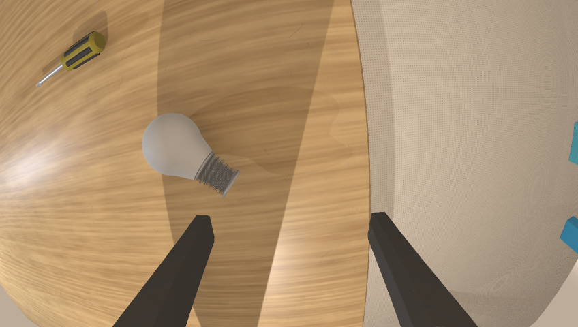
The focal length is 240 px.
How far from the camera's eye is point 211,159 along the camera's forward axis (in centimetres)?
16.4

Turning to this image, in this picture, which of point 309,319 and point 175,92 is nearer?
point 175,92

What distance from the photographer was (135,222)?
0.719ft

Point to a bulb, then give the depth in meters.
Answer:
(185, 152), 0.150 meters

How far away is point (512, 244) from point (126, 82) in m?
2.200

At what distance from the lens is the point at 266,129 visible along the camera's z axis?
7.28 inches

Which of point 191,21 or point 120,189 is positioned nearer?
point 191,21

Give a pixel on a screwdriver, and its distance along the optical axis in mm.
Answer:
(79, 54), 137 mm

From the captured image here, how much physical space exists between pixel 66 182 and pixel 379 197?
1054 millimetres

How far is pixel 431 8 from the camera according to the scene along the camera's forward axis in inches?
27.97

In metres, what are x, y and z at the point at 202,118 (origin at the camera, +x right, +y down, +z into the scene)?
(-0.069, -0.037, 0.181)

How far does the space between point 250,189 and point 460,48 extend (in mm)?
1087

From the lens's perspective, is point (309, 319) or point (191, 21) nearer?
point (191, 21)

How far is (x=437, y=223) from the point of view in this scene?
3.475ft

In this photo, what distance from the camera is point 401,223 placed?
3.451ft

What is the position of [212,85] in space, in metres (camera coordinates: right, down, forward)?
(-0.060, -0.061, 0.172)

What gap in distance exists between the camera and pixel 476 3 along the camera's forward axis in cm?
67.2

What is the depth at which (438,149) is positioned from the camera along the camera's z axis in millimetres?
920

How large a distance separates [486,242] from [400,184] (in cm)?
92.2
